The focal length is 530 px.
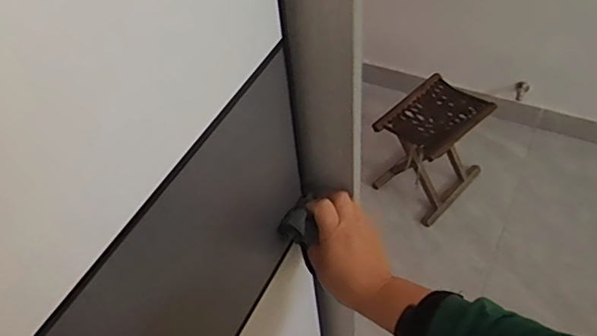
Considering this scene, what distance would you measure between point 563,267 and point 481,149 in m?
0.47

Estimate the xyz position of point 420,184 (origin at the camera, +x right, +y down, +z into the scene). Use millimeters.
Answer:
(361, 48, 1557)

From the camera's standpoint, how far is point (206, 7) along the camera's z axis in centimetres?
52.1

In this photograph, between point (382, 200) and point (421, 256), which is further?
point (382, 200)

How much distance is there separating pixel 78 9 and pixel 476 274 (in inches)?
49.57

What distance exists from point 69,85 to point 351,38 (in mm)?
297

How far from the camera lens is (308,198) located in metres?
0.56

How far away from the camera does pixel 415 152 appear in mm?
1497

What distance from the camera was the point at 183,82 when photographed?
55.1cm

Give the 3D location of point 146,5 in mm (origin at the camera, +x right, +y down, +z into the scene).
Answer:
(-149, -160, 518)

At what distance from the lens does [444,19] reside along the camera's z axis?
1.64 meters

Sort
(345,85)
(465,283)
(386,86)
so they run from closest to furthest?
(345,85) → (465,283) → (386,86)

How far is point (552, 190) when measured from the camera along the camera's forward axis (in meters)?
1.59

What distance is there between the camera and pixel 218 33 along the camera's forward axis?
1.737ft

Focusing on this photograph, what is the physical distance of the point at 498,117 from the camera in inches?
72.47

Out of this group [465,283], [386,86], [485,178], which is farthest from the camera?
[386,86]

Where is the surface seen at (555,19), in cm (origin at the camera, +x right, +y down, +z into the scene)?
(67.1, -38.7, 137.1)

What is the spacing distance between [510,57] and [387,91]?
474 mm

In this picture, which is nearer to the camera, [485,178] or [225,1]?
[225,1]

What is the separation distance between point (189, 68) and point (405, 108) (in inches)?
41.20

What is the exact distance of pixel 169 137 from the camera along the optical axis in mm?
569

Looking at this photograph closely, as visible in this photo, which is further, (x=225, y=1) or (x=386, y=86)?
(x=386, y=86)

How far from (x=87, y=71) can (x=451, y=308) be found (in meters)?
0.42
